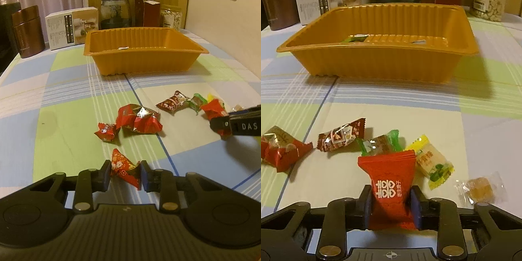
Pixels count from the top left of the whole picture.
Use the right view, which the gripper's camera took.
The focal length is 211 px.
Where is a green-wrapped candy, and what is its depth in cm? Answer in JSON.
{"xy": [380, 142], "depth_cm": 19.1}
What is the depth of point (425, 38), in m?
0.363
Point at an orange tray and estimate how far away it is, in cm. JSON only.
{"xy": [385, 64], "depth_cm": 25.2}
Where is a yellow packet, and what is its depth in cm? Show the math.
Position in the image: (432, 165)
Opposite edges: (419, 138), (444, 182)
Apparent size = √((444 - 419)² + (182 - 138)²) = 51 px
Actual size ≈ 4.6 cm
Distance = focal length × actual size / apparent size = 211 × 4.6 / 51 = 19.0 cm
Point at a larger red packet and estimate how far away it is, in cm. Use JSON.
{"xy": [388, 187], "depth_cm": 13.2}
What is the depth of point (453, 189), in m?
0.173
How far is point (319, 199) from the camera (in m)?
0.173
